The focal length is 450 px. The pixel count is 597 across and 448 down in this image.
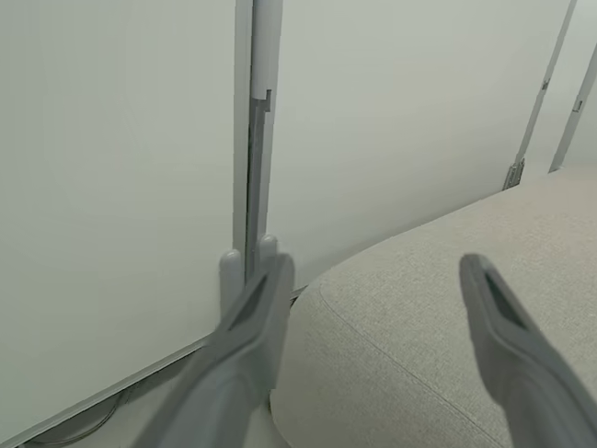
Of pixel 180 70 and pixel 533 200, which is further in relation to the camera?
pixel 533 200

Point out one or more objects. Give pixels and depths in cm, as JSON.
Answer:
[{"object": "seat", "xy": [586, 287], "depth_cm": 51.8}]

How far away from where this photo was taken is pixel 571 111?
1309mm

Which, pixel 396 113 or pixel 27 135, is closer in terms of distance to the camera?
pixel 27 135

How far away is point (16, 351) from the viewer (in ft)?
2.015

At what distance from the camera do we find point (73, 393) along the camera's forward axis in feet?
2.282

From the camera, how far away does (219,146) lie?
683 millimetres

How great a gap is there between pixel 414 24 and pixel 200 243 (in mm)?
562

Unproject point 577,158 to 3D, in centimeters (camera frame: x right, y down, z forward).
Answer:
(89.5, -21.6, 131.4)

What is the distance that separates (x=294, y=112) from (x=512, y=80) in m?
0.800

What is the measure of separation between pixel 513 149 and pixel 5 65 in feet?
4.511

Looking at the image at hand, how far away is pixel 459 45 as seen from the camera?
0.963 metres

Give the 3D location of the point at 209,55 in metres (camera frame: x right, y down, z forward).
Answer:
(-0.111, -0.217, 0.615)

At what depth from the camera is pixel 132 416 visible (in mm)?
782

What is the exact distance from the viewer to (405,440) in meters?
0.423

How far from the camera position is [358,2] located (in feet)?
2.390

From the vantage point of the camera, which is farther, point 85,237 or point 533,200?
point 533,200

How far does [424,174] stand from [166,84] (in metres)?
0.701
